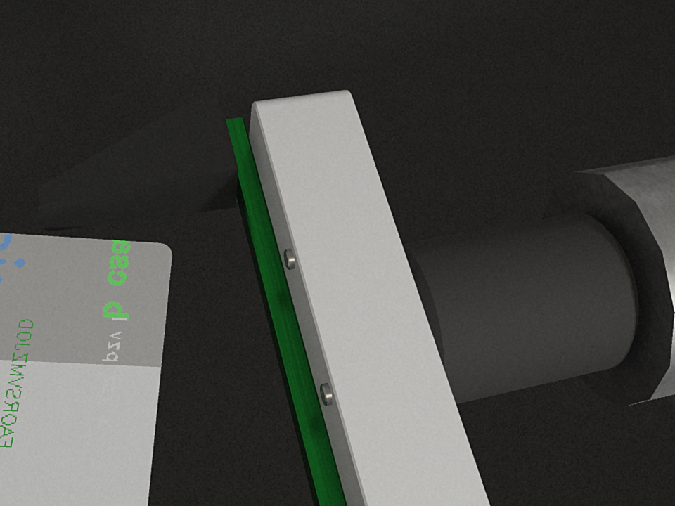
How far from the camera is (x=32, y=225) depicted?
1.333m

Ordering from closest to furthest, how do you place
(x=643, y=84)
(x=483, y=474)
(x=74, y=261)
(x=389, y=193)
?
(x=74, y=261), (x=483, y=474), (x=389, y=193), (x=643, y=84)

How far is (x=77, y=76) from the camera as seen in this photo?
148.5 cm

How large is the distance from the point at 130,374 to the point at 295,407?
3.9 centimetres

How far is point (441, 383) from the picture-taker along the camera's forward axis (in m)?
0.187

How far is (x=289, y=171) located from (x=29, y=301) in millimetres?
70

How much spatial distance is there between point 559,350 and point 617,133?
51.16 inches

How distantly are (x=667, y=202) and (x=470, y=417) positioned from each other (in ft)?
3.290

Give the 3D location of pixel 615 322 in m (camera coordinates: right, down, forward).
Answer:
(0.068, 0.017, 0.207)

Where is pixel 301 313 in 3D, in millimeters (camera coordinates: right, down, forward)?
(-8, 14, 201)

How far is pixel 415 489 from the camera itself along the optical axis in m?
0.175

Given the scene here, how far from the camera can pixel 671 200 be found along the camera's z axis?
8.15 inches

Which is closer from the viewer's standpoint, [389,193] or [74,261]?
[74,261]

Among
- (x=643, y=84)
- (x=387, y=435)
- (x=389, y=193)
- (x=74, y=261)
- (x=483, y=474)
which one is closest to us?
(x=387, y=435)

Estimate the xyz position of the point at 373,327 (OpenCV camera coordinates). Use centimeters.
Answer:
(0.8, 1.7, 19.0)

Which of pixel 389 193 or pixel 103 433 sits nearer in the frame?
pixel 103 433

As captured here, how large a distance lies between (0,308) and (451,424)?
109 millimetres

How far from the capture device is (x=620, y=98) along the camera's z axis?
1.455 m

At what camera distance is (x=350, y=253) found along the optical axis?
19.8cm

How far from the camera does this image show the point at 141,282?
0.689 feet

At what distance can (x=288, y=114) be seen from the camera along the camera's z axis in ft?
0.702

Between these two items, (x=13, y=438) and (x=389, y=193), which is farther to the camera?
(x=389, y=193)

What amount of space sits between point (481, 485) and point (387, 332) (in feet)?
0.126
